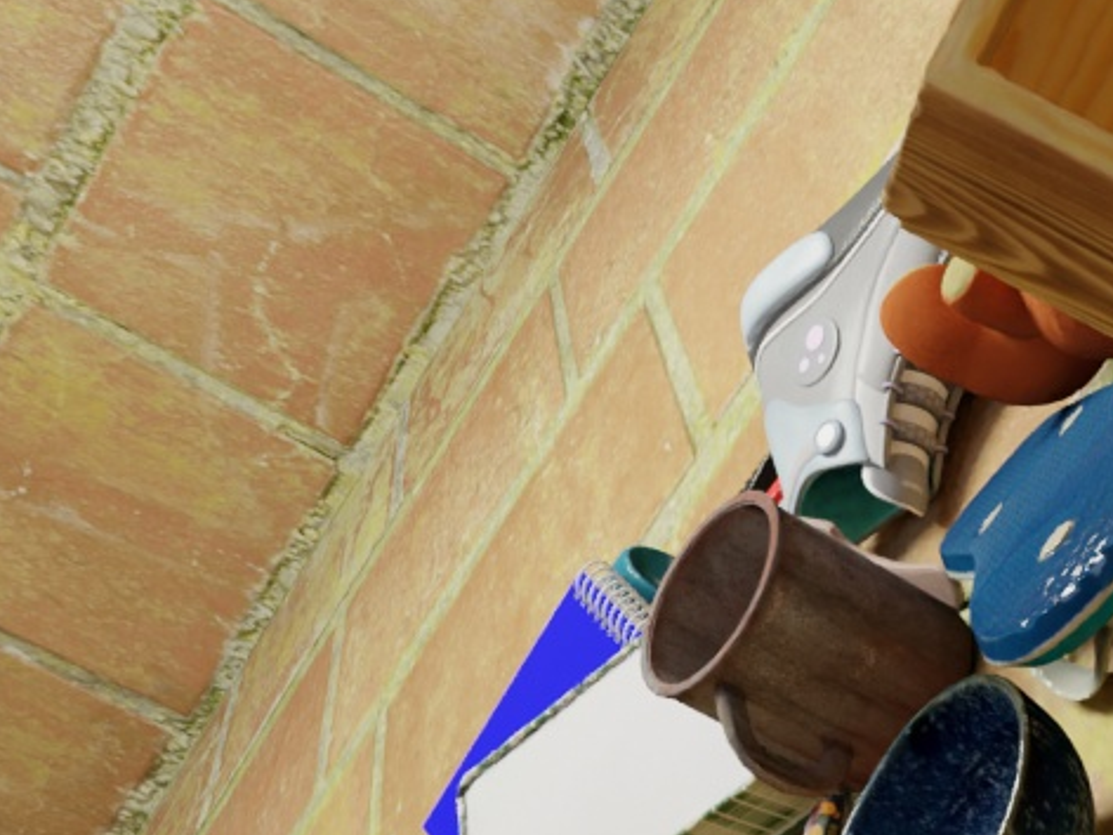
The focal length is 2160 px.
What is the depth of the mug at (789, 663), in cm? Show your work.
Edges: (678, 552), (900, 733)
True size ~ 11.3 cm
Apparent size = sqrt((900 - 678)**2 + (733 - 552)**2) = 286 px
Depth = focal length * true size / apparent size = 2160 * 11.3 / 286 = 85.3 cm
